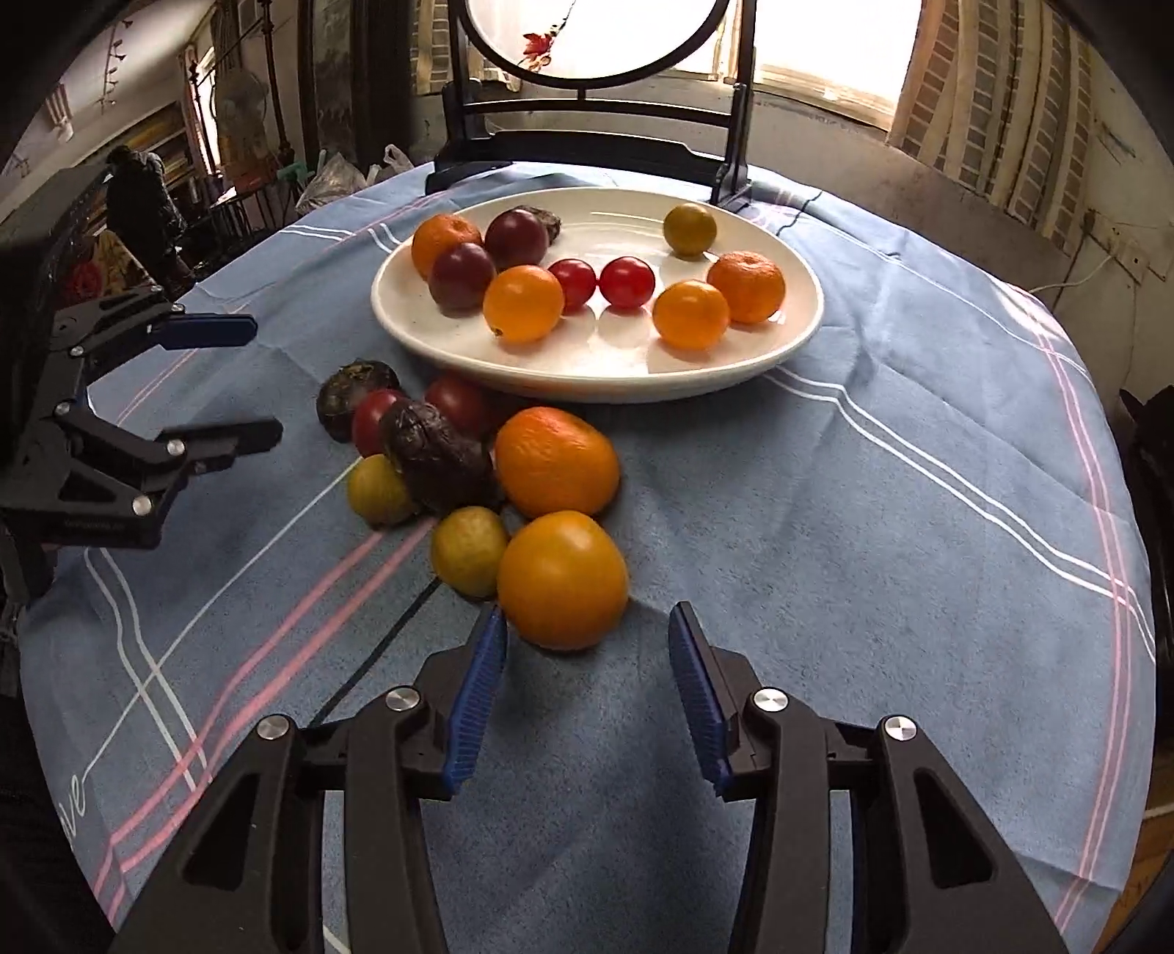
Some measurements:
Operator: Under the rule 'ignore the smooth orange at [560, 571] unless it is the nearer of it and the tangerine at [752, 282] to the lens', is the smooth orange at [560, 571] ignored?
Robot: no
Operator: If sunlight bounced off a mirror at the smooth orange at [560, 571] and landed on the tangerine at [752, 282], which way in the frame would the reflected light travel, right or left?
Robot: right
